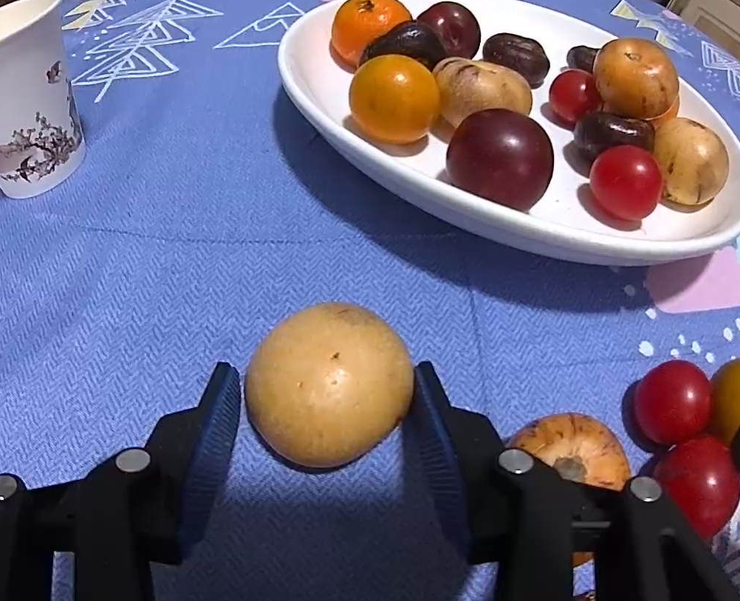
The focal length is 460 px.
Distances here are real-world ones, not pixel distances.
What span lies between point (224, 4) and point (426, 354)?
35.0 cm

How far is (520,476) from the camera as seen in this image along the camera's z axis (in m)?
0.08

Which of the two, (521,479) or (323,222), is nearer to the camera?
(521,479)

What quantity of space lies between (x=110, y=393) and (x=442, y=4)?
9.81 inches

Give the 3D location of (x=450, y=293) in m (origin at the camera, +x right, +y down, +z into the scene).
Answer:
(0.028, -0.002, 0.155)

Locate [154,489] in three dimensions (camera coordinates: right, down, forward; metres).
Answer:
(-0.039, 0.036, 0.073)

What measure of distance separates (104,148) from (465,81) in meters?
0.18

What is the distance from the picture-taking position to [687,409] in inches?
4.34

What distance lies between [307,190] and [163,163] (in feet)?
0.23

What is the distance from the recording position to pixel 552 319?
0.499ft

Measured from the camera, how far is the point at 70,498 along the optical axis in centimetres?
6.9

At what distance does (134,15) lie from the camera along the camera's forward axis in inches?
11.96

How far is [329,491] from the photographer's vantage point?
0.12 meters

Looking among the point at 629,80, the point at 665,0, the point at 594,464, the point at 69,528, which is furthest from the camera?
the point at 665,0

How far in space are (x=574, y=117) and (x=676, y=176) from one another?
0.06m

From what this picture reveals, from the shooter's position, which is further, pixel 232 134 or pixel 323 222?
pixel 232 134

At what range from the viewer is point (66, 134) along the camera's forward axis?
0.546 ft

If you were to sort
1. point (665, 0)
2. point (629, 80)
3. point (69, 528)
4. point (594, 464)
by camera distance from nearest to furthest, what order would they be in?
1. point (69, 528)
2. point (594, 464)
3. point (629, 80)
4. point (665, 0)

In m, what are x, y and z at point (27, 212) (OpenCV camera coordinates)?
(-0.155, -0.038, 0.162)

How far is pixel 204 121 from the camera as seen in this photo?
206 millimetres

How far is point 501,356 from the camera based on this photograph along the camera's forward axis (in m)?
0.14

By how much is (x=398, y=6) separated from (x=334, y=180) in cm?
11.4

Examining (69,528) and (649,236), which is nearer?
(69,528)
